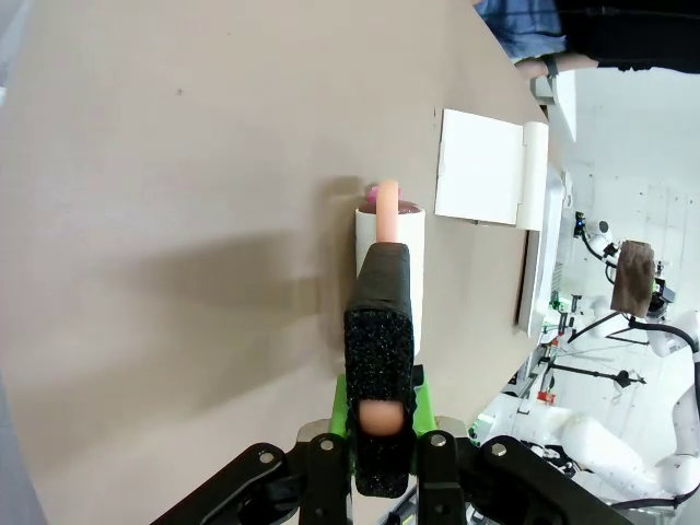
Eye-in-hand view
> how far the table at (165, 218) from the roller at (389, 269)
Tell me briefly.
Estimated: 3.8 in.
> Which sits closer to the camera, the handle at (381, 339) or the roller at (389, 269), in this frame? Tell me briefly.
I'd say the handle.
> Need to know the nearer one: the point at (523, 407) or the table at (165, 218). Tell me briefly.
The table at (165, 218) is the nearer one.
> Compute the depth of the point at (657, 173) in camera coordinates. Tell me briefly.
It's roughly 102.6 in from the lens.
